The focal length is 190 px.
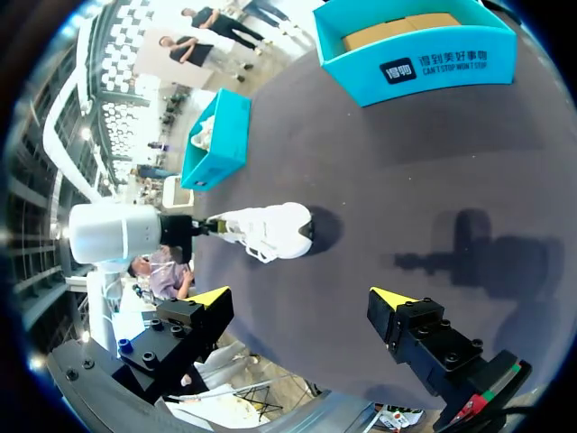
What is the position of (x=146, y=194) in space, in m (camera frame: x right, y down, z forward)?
(-6.497, -1.151, 5.971)

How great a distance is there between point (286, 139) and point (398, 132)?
29.4 centimetres

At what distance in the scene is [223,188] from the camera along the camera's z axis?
2.299ft

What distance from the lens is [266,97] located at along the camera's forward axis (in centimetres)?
55.7

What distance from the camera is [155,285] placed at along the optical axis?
1.364 metres

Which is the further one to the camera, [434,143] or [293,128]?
[293,128]

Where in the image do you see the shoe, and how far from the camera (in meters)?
(271,231), 0.332 meters

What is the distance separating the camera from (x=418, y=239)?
26.0cm

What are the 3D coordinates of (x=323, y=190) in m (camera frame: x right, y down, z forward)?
(0.046, -0.064, 0.389)

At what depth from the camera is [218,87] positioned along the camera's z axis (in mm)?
3250

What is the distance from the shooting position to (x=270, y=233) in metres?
0.333

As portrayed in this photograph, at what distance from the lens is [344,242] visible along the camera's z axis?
35.1cm

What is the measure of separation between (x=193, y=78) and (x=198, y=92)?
70.4 cm

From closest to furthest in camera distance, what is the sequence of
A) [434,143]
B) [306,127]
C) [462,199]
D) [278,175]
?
[462,199] → [434,143] → [306,127] → [278,175]

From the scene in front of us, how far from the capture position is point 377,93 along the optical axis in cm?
27.6

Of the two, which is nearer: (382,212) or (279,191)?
(382,212)

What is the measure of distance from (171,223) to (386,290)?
42.0 cm

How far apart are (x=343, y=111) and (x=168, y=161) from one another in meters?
6.945
